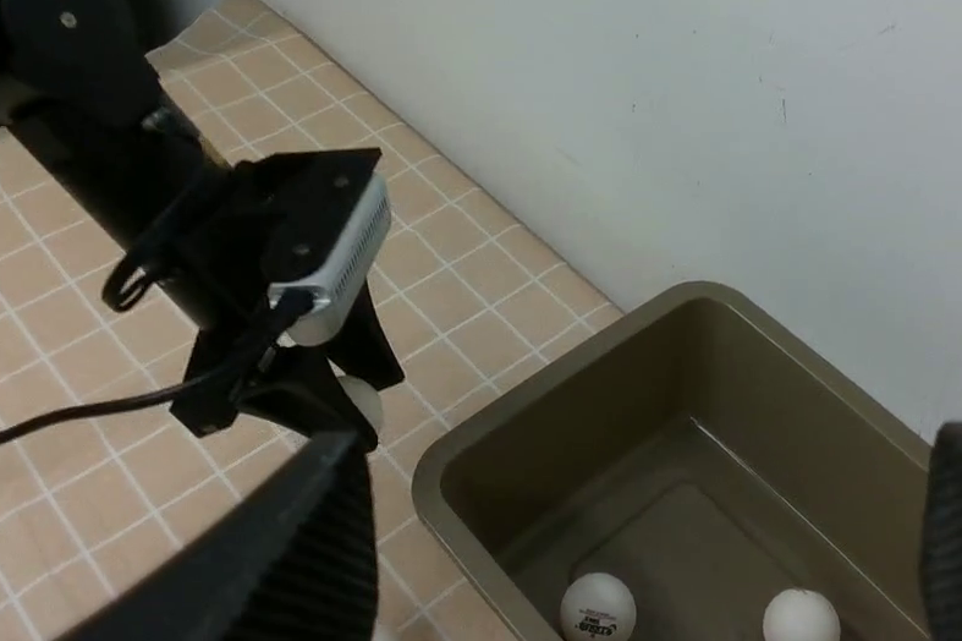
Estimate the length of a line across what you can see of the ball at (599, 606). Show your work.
Actual size: about 3.9 cm
Endpoints: (560, 606), (635, 606)
Size in the image = 635 - 560 = 75 px
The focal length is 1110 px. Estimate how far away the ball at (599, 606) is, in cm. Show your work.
Distance from the camera = focal length * actual size / size in the image = 1110 * 3.9 / 75 = 57.7 cm
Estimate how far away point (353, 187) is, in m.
0.455
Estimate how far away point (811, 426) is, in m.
0.630
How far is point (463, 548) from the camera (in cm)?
52.8
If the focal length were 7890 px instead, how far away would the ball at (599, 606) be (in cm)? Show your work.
Distance from the camera = focal length * actual size / size in the image = 7890 * 3.9 / 75 = 410.3 cm
